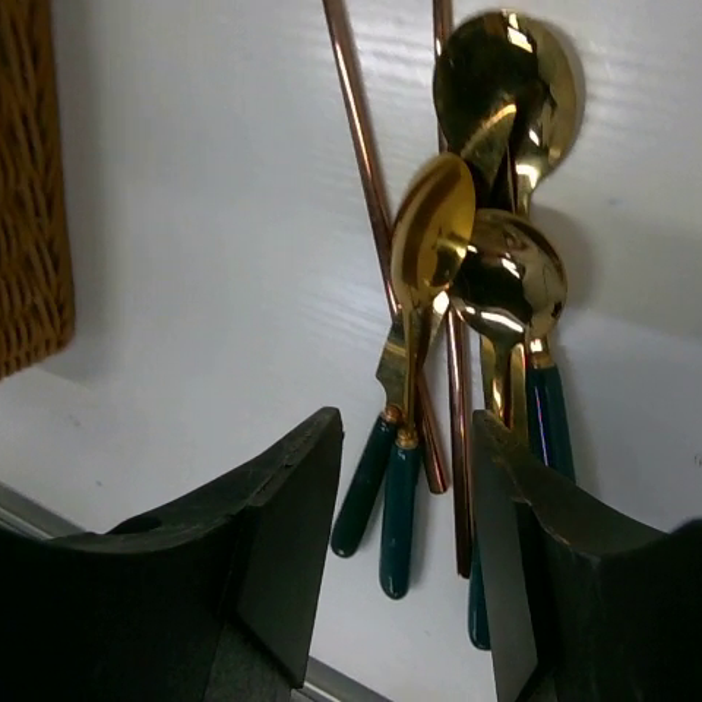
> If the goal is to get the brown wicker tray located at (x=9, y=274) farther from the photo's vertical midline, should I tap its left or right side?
right
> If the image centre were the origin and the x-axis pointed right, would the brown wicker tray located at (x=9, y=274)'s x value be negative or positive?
negative
